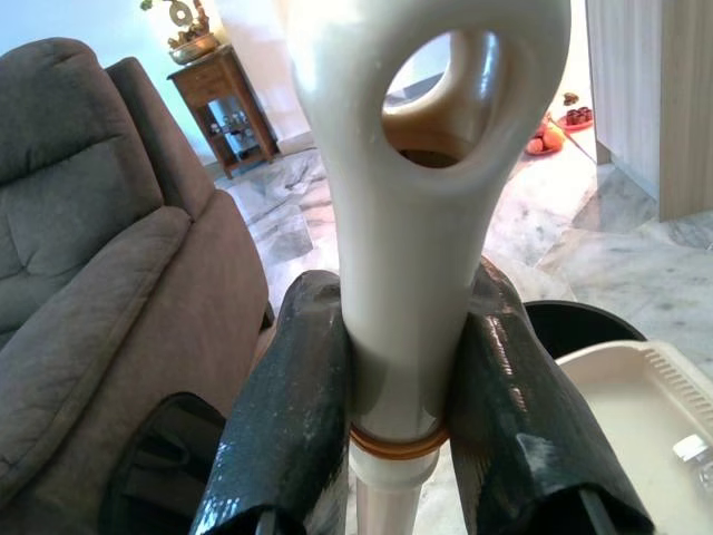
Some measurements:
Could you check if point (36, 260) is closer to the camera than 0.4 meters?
No

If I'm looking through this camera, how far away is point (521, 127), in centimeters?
6.3 centimeters

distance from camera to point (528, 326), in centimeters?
7.3 centimeters

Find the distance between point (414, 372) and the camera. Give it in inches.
2.9 inches

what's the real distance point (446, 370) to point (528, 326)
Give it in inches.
0.6 inches

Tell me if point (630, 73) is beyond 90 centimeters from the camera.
Yes

